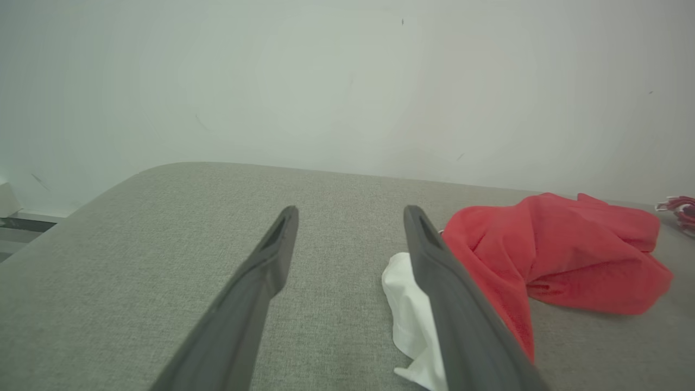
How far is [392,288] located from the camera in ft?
0.661

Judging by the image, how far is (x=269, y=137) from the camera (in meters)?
0.574

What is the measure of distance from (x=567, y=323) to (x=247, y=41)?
0.622 m

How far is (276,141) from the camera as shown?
578 mm

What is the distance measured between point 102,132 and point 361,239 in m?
0.666

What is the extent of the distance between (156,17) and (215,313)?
641mm

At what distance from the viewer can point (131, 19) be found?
1.529ft

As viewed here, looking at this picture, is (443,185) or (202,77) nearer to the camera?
(443,185)

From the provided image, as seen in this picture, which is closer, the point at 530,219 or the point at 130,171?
the point at 530,219

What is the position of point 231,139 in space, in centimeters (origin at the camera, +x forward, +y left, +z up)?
(57.6, 25.7, 14.8)

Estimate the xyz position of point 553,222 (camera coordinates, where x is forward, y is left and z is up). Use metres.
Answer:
(0.218, -0.175, -0.014)

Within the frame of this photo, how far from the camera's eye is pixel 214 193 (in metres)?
0.340

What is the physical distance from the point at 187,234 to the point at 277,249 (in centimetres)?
23.2

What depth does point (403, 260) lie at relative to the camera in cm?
21.6

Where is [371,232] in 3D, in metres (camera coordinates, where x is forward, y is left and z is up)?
(0.287, -0.026, -0.029)

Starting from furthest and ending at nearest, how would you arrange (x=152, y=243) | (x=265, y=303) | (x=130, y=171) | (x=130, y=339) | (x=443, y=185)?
(x=130, y=171) > (x=443, y=185) > (x=152, y=243) > (x=130, y=339) > (x=265, y=303)

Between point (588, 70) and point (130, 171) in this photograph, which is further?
point (130, 171)

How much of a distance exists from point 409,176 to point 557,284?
42.3 centimetres

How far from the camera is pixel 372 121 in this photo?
21.97 inches

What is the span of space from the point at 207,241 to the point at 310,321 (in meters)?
0.139

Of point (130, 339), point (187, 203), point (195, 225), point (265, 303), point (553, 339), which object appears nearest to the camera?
point (265, 303)

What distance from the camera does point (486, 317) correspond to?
6.2 cm

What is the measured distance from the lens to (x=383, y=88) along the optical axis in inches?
20.76
